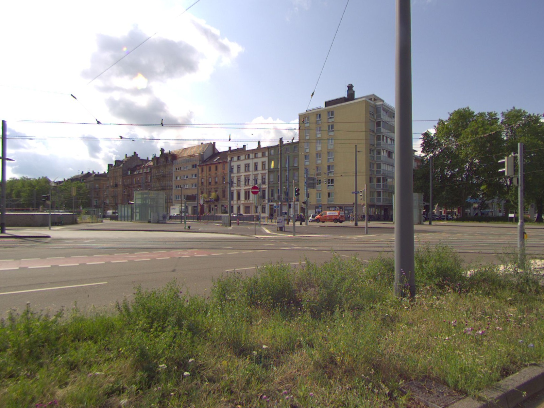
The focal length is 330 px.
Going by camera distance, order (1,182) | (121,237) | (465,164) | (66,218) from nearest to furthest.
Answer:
(121,237), (1,182), (66,218), (465,164)

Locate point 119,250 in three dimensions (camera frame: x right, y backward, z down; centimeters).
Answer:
(-572, -1226, 168)

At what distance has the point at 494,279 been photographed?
6.53 meters

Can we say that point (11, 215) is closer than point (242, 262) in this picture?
No

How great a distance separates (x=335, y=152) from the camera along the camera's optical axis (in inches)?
2718

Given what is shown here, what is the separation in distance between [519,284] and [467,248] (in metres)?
8.22

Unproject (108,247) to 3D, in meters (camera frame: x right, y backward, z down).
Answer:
(-6.53, -13.09, 1.68)

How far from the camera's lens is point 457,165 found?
5975 centimetres

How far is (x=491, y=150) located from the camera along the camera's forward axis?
5622 centimetres

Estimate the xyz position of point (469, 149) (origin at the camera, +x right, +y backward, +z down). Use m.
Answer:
(32.37, -56.62, -8.67)

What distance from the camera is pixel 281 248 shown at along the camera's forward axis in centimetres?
1345

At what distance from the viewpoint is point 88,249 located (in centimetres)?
1253

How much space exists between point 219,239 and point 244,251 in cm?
487

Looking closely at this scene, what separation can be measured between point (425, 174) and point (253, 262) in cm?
6264

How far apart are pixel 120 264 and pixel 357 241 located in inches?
454

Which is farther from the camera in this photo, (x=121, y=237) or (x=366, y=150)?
(x=366, y=150)

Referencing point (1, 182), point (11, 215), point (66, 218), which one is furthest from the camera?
point (66, 218)

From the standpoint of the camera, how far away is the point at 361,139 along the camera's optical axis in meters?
65.4

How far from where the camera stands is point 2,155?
2124cm

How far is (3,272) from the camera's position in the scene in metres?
7.73

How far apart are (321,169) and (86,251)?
62.1 meters

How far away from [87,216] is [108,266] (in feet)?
157

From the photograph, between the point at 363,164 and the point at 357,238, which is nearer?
the point at 357,238
